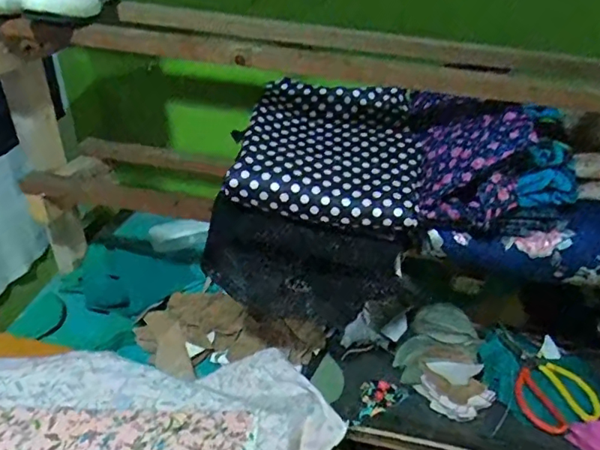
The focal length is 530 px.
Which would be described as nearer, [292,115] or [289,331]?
[292,115]

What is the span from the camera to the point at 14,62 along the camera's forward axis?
74.9 centimetres

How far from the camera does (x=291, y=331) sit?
2.816ft

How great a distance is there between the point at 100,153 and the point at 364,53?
1.694ft

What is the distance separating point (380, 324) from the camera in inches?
34.79

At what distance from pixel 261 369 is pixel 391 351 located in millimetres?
226

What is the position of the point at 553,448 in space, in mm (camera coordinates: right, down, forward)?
(352, 311, 733)

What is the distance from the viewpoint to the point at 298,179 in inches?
24.89

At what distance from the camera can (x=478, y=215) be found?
24.74 inches

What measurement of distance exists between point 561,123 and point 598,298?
42.9 cm

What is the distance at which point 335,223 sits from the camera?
631 millimetres

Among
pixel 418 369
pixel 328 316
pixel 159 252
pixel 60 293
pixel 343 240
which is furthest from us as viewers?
pixel 159 252

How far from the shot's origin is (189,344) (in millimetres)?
849

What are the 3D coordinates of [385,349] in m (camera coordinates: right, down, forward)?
(0.140, 0.204, 0.867)

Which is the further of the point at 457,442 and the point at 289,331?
the point at 289,331

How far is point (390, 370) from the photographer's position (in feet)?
2.779

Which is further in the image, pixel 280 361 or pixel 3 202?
pixel 3 202

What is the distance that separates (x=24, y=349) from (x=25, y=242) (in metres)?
0.304

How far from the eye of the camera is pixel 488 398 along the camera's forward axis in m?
0.776

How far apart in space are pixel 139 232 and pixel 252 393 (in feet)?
1.636

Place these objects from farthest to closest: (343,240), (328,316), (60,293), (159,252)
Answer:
(159,252) → (60,293) → (328,316) → (343,240)

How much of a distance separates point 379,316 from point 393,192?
1.065 feet

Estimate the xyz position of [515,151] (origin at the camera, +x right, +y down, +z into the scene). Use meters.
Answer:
(0.245, -0.083, 0.598)
